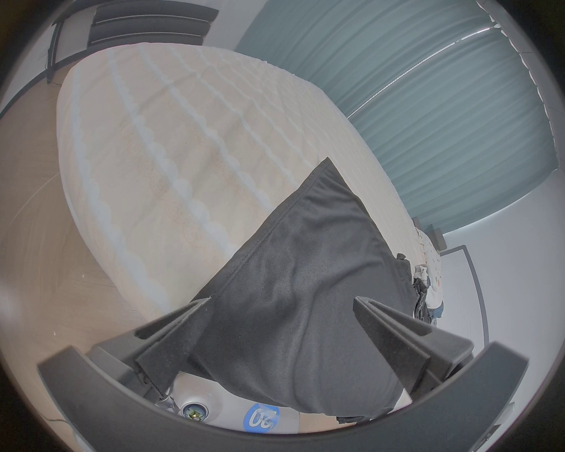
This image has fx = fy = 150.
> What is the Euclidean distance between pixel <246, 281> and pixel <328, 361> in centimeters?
16.5 cm
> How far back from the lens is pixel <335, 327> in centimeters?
18.8 cm
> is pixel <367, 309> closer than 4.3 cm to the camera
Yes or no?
No
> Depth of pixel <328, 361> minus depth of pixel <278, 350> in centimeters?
2.9 cm
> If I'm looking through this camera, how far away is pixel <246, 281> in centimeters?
14.0 cm
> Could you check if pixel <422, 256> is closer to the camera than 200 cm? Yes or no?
Yes
